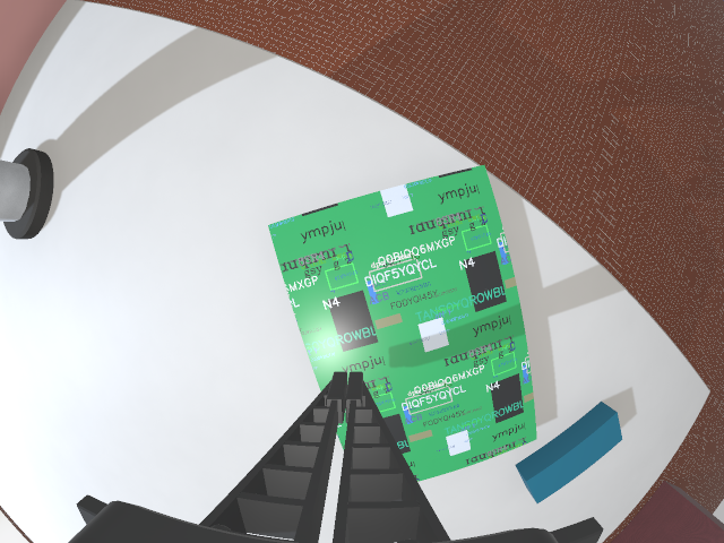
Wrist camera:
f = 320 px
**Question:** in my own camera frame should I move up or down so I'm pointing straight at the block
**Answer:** Down, in the image.

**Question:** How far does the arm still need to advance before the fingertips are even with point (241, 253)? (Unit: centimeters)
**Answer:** 3.5 centimetres more.

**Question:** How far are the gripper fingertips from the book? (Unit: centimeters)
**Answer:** 5.6 centimetres, roughly.

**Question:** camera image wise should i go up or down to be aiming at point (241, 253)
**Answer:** Up, in its own frame.

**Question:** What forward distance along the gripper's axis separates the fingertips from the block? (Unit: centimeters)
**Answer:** 2.0 centimetres forward.

